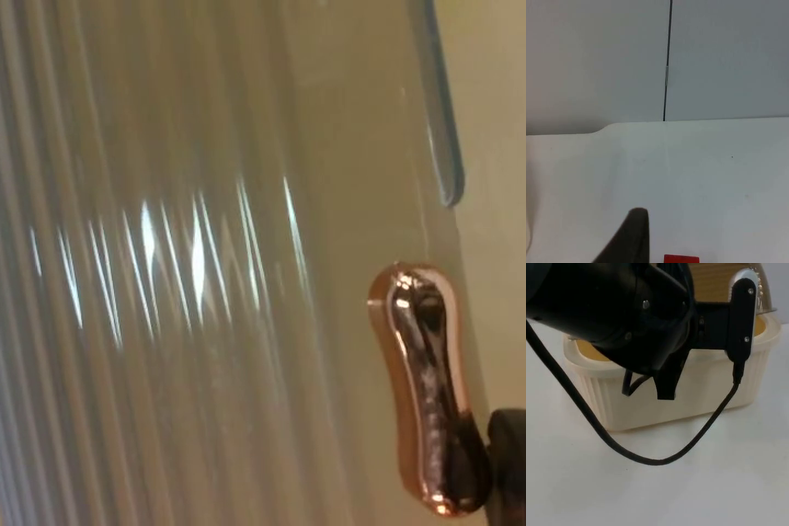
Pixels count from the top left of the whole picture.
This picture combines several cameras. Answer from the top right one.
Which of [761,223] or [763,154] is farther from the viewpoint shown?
[763,154]

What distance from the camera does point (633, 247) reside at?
85 millimetres

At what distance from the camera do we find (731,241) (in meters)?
0.525

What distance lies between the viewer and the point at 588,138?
0.679 meters

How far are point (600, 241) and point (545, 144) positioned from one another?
0.244 meters

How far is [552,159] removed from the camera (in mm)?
635

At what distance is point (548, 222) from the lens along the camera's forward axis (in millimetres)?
539

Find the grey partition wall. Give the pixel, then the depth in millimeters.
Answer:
(735, 60), 613 millimeters

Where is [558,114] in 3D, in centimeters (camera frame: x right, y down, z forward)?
(-19.9, -3.3, 67.5)

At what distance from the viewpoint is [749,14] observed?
0.545m

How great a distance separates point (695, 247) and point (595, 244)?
0.507 feet

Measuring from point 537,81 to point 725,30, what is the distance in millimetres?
340

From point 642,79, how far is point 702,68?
113 mm

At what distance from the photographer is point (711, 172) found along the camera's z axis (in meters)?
0.626

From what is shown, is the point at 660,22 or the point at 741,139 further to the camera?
the point at 741,139

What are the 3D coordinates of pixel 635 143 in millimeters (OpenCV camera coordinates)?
(-44, 25, 672)

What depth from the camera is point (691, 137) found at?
0.693m

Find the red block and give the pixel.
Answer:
[681, 258]
